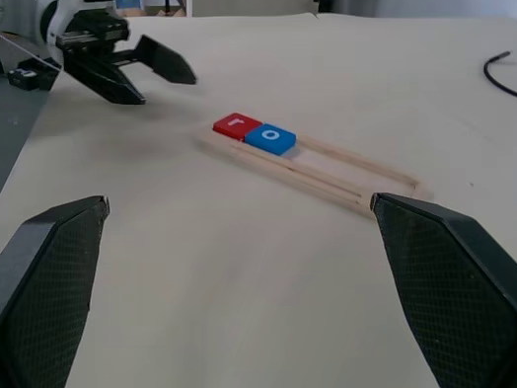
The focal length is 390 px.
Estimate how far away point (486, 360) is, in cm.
6.2
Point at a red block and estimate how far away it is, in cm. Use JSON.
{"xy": [236, 124], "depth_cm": 32.8}
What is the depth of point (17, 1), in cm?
33.4
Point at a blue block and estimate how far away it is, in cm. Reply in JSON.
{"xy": [269, 138], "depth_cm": 31.0}
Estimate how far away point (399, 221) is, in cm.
9.1
